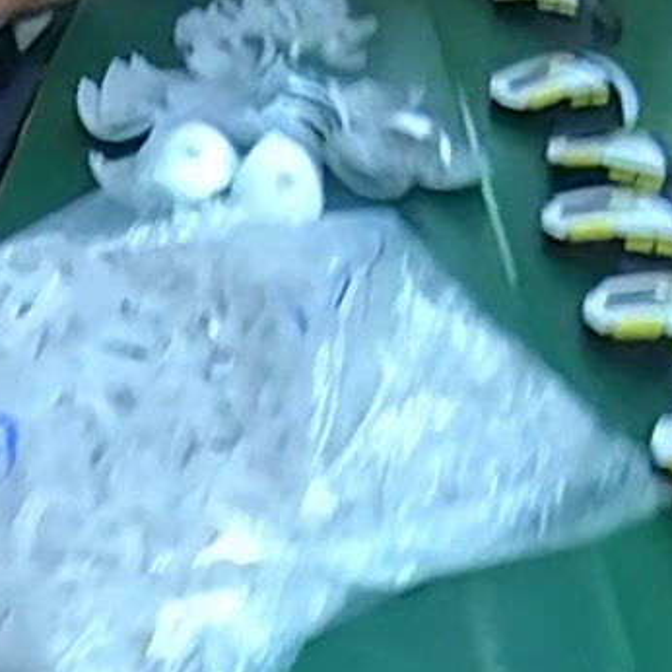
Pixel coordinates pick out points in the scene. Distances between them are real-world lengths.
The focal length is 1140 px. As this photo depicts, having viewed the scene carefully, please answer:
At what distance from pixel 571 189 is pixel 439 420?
28.0 cm

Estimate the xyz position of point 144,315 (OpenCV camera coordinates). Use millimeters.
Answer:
(-94, -10, 557)

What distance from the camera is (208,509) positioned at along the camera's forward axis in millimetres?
438

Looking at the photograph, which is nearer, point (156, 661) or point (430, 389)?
point (156, 661)

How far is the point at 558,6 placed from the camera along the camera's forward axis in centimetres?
99.6

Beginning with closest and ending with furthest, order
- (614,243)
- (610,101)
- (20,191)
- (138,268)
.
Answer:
(138,268) < (614,243) < (20,191) < (610,101)

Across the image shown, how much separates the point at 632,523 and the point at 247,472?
16.5cm

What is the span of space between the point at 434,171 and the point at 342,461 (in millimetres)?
303

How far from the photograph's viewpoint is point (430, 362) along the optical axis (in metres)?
0.524

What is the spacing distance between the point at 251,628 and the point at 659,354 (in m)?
0.290

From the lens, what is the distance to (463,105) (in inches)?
34.00

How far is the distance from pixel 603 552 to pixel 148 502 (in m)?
0.187

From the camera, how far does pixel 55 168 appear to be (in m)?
0.720

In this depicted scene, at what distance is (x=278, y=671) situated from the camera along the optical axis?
41.0cm

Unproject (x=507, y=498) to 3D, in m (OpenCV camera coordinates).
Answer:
(0.071, 0.067, 0.479)

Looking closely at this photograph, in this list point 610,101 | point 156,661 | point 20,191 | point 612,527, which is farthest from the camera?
point 610,101

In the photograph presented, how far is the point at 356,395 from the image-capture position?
1.585 feet

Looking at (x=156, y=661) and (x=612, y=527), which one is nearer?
(x=156, y=661)

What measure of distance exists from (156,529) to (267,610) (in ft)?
0.177

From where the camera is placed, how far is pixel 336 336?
486 mm

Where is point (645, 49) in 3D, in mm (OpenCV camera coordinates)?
(364, -337, 1328)

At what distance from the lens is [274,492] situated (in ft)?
1.468

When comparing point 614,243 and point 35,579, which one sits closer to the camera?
point 35,579
